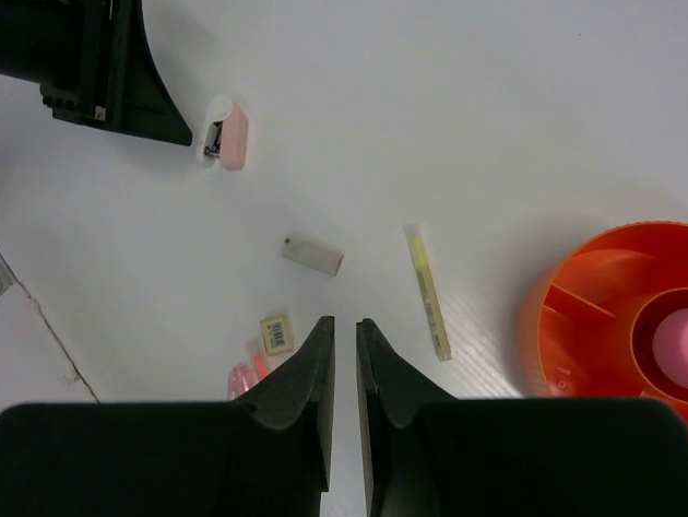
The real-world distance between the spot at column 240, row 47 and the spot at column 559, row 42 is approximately 0.314 metres.
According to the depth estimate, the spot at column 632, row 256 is 0.315 metres from the camera.
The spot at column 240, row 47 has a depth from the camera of 0.454 metres.
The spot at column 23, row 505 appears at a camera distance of 0.029 metres.
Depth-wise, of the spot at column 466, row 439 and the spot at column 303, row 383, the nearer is the spot at column 466, row 439.
